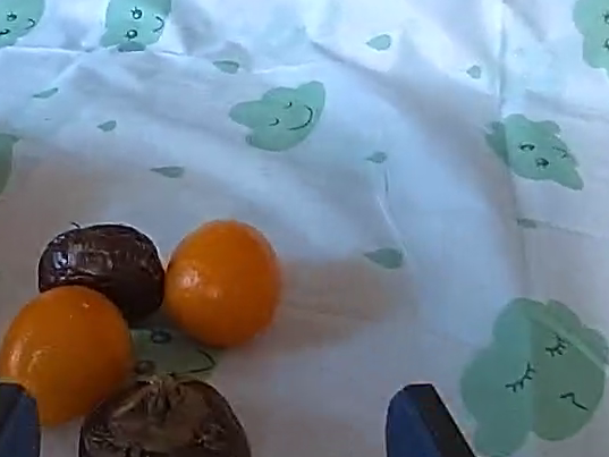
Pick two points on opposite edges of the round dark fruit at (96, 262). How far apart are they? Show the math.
Actual size ≈ 3.7 cm
Edge pixels: (47, 245), (162, 286)
Size in the image = sqrt((162 - 47)^2 + (286 - 245)^2) = 122 px
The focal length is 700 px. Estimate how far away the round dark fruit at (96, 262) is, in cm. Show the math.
Depth = focal length * actual size / size in the image = 700 * 3.7 / 122 = 21.2 cm
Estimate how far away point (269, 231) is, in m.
0.257
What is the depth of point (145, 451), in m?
0.158
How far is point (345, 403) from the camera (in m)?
0.191
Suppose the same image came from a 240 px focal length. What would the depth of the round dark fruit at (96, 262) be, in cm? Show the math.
Depth = focal length * actual size / size in the image = 240 * 3.7 / 122 = 7.3 cm
